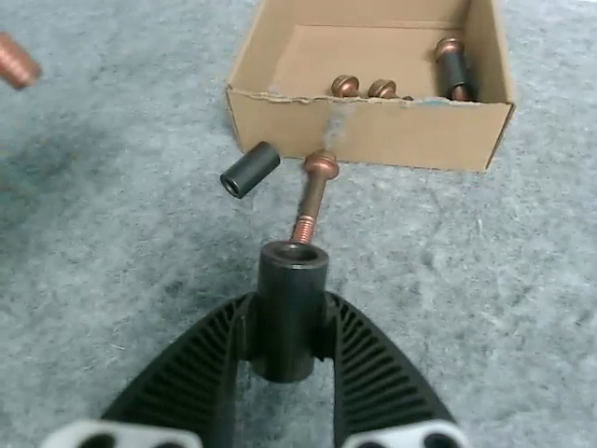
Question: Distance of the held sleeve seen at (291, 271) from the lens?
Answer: approx. 10.4 centimetres

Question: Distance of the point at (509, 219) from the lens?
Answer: approx. 22.9 centimetres

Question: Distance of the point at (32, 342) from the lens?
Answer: approx. 20.5 centimetres

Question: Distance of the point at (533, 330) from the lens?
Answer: approx. 19.3 centimetres

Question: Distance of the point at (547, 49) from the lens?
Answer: approx. 31.6 centimetres

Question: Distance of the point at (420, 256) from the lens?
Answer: approx. 21.9 centimetres

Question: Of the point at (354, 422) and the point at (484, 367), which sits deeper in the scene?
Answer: the point at (484, 367)

